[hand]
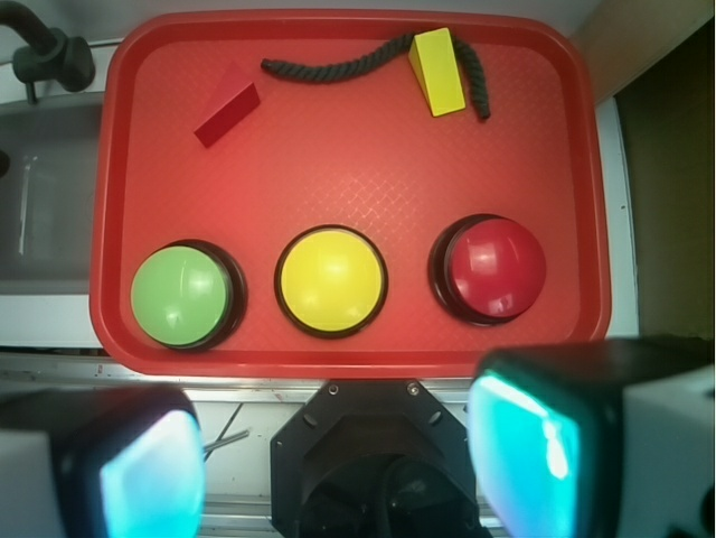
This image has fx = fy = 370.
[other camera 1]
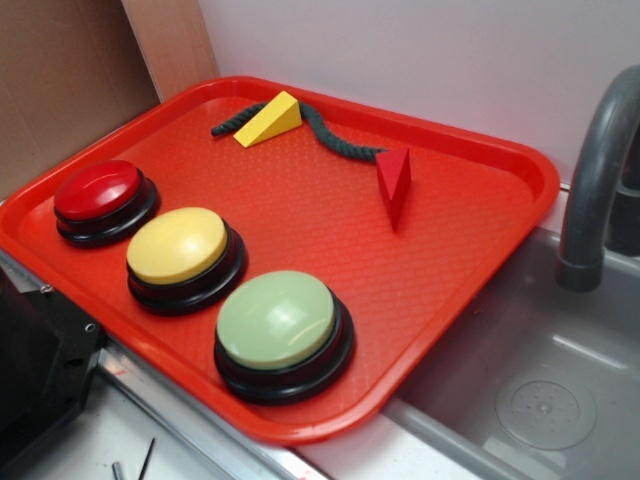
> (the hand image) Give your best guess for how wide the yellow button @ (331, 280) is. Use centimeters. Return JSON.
{"value_cm": 8.0}
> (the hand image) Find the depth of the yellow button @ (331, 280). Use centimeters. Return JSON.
{"value_cm": 26.2}
